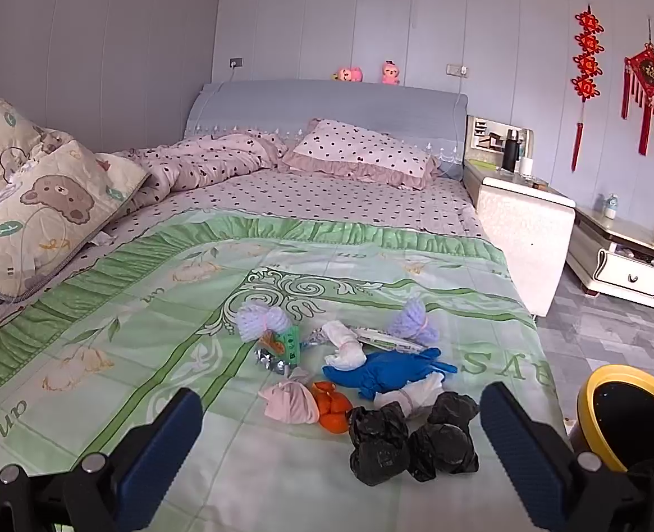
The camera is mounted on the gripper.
Give me the direct distance from the surface at column 457, row 28 to the surface at column 241, row 292.
=> roughly 242.9 cm
Give me the direct distance from the surface at column 205, row 223 to the surface at column 498, row 276.
=> roughly 79.5 cm
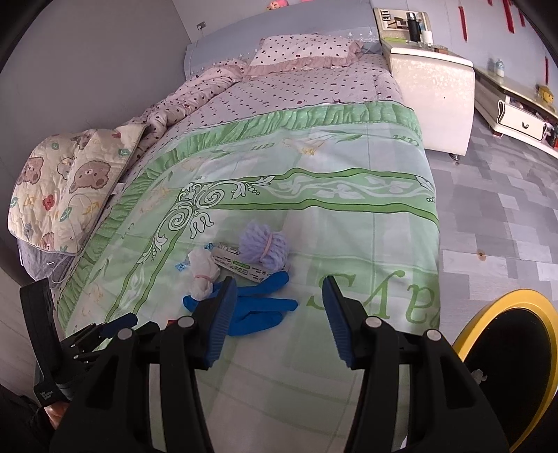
Give me the direct distance from the surface at column 293, row 365 to the surface at column 128, row 132.
=> roughly 126.9 cm
Give me the direct distance from the surface at column 287, row 108 to the surface at column 415, row 182.
=> roughly 55.2 cm
